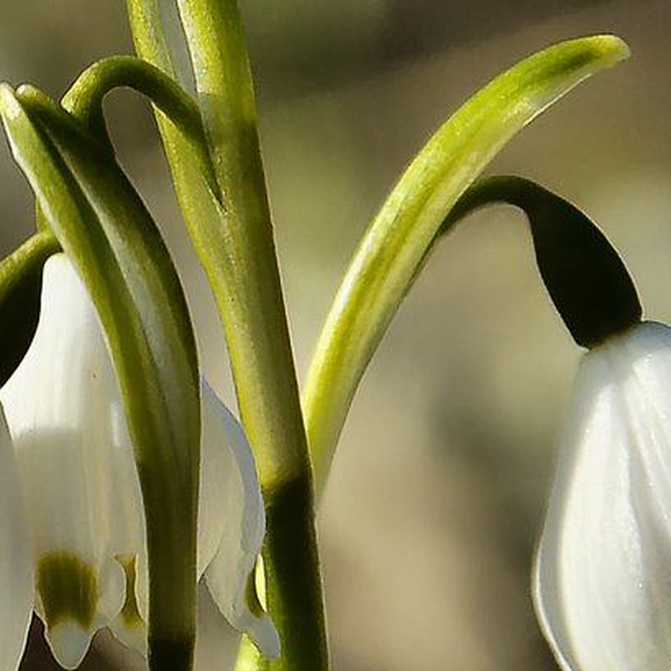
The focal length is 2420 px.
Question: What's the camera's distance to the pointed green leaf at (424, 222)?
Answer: 14.7 centimetres

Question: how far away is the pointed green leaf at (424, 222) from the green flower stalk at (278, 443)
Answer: 1.7 centimetres

